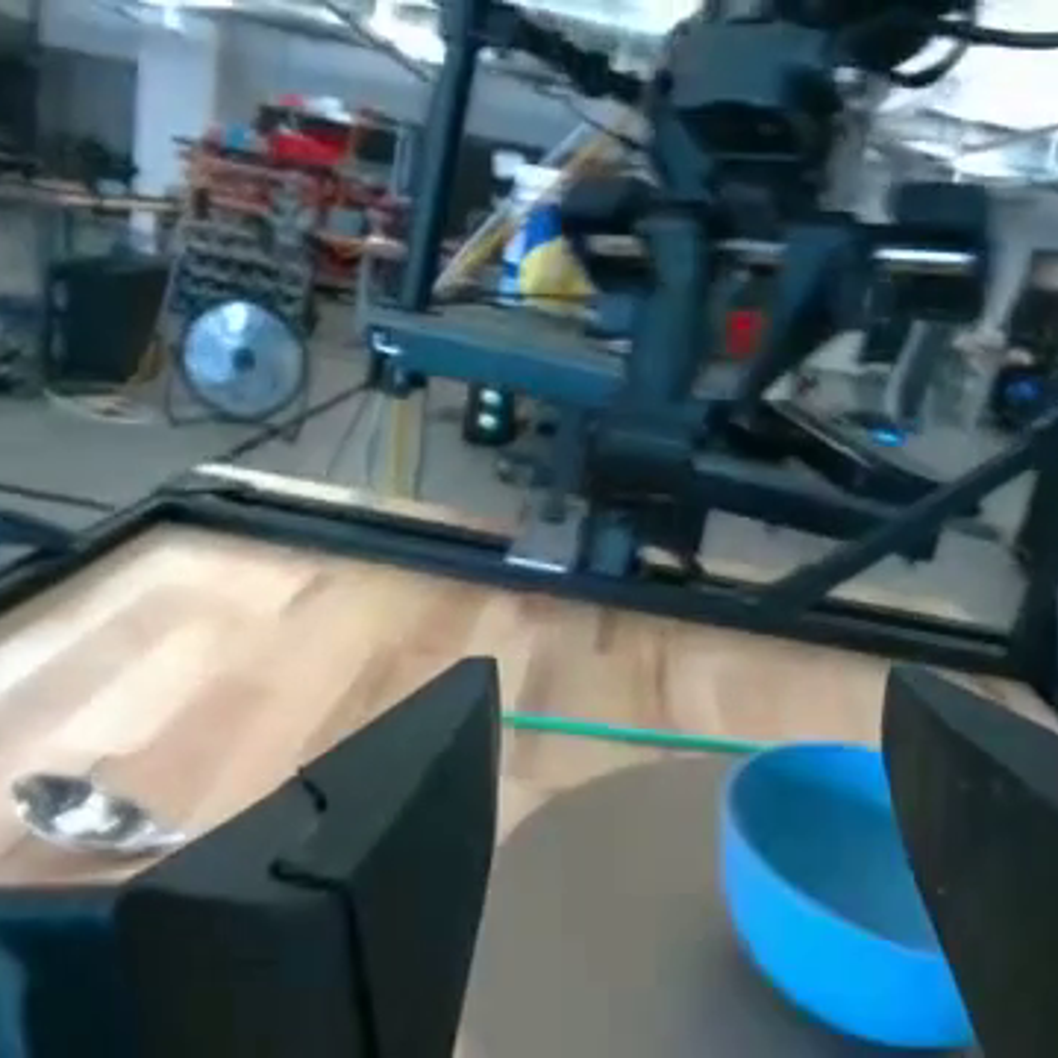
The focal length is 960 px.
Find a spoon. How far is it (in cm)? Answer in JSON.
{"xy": [89, 821], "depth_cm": 35.0}
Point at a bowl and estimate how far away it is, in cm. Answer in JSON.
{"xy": [789, 821], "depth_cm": 39.1}
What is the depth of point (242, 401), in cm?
330.2
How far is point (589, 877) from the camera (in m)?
0.37
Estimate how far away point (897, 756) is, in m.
0.10
